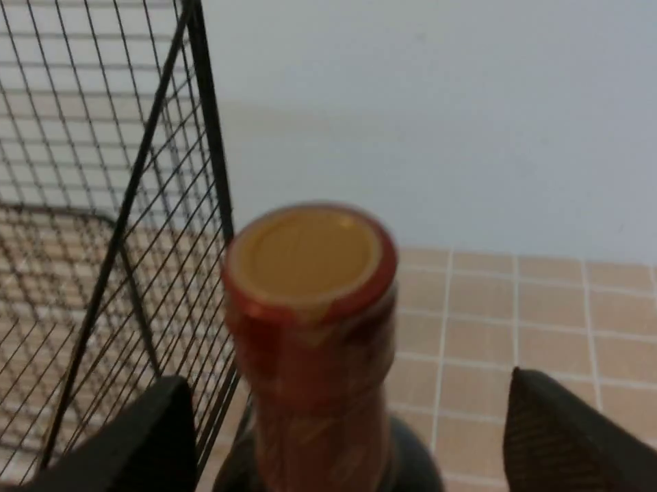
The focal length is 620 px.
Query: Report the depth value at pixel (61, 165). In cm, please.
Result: 50.7 cm.
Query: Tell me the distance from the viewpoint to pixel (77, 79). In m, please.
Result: 0.449 m.
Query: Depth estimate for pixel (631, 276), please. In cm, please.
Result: 46.4 cm.
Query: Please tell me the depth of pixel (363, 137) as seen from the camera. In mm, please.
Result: 447 mm.
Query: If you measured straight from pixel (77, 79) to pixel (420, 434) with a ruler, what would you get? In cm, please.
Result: 33.9 cm.
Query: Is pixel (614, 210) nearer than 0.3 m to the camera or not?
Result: No.
